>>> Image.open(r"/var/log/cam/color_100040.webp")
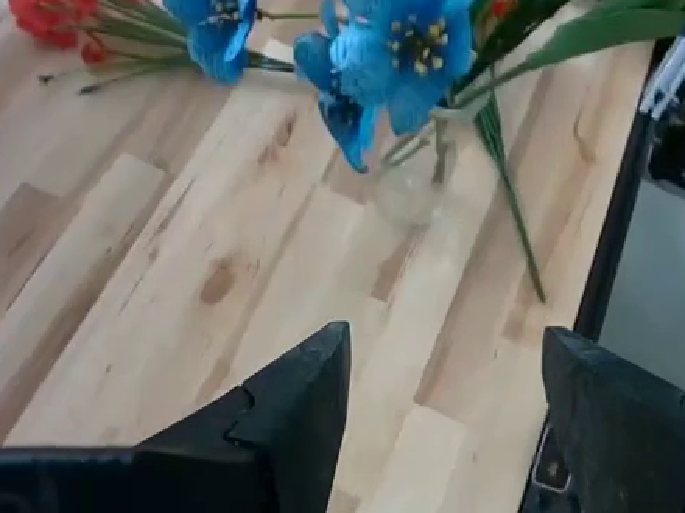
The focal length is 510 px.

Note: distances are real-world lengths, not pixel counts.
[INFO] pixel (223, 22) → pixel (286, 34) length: 13.1 inches
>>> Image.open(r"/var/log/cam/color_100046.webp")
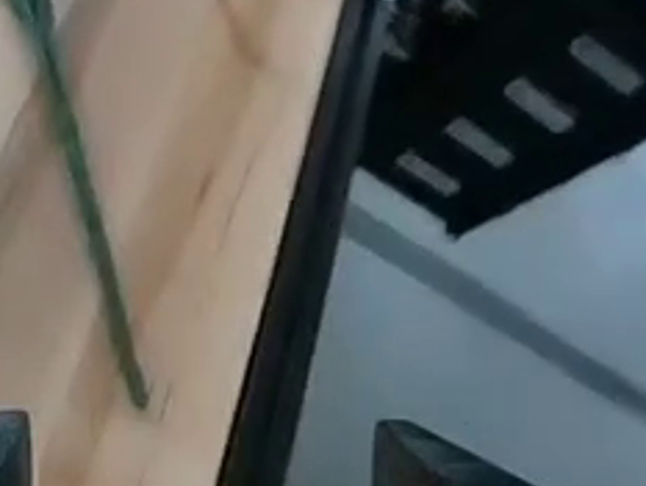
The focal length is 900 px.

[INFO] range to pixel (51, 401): 9.0 inches
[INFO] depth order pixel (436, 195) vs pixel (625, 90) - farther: pixel (436, 195)
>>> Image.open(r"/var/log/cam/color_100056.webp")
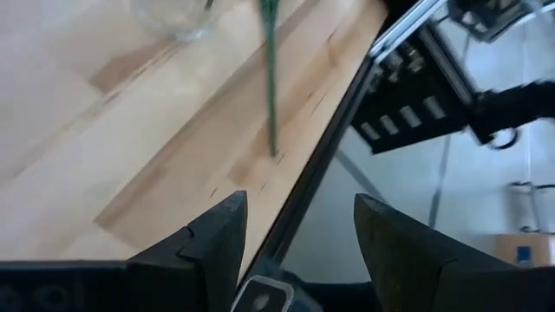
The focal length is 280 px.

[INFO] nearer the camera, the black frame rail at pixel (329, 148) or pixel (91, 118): pixel (91, 118)
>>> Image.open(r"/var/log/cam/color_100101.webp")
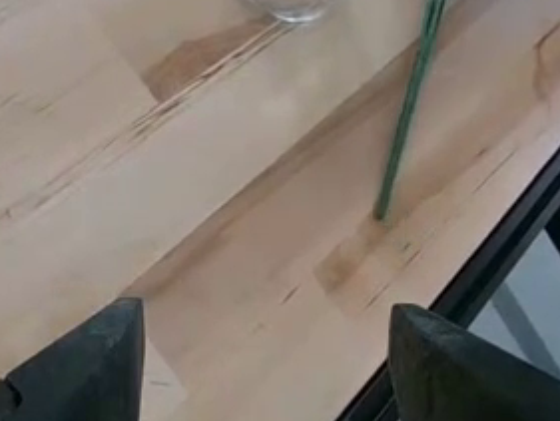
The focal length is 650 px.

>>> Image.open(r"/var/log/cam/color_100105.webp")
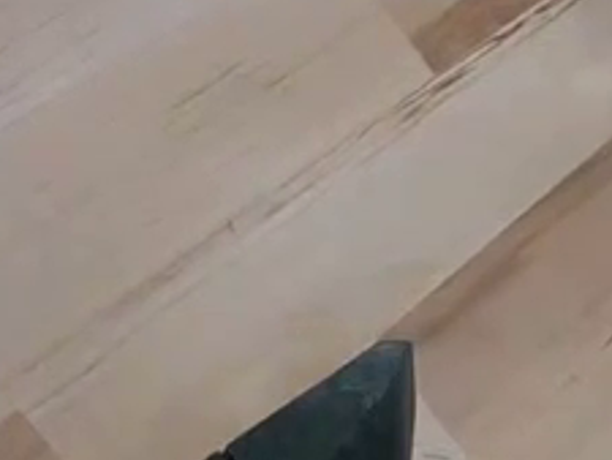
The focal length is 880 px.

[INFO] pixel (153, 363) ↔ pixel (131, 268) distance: 0.9 inches
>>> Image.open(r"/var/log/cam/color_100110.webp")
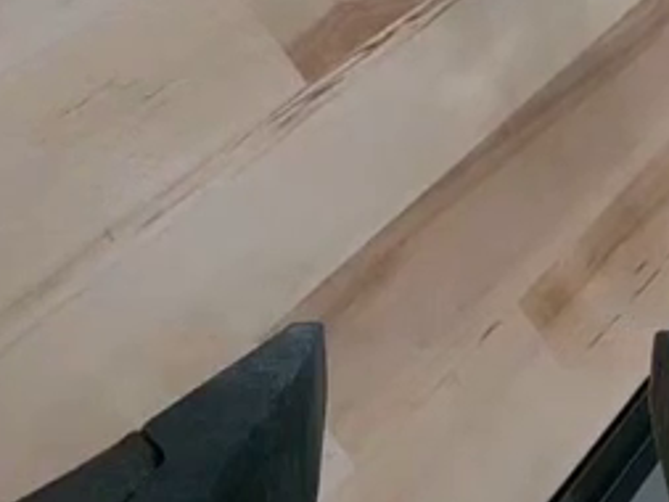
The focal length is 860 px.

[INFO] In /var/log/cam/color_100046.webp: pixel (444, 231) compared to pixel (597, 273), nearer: pixel (444, 231)
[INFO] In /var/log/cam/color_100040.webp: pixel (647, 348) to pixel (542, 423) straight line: 43.8 inches
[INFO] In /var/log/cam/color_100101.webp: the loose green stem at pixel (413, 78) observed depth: 12.0 inches
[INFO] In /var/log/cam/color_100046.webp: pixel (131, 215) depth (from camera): 10.5 inches
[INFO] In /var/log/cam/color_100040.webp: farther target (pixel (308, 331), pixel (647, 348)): pixel (647, 348)
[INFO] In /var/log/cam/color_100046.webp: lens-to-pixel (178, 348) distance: 10.3 inches
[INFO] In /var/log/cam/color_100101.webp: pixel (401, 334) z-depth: 4.1 inches
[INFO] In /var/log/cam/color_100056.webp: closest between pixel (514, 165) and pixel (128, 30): pixel (128, 30)
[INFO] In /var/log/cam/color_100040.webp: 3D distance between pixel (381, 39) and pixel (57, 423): 12.9 inches
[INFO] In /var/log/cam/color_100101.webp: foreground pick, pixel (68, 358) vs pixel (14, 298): pixel (68, 358)
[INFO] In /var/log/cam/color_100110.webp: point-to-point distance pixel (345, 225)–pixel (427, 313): 1.4 inches
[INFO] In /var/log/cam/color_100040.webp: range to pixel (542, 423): 13.4 inches
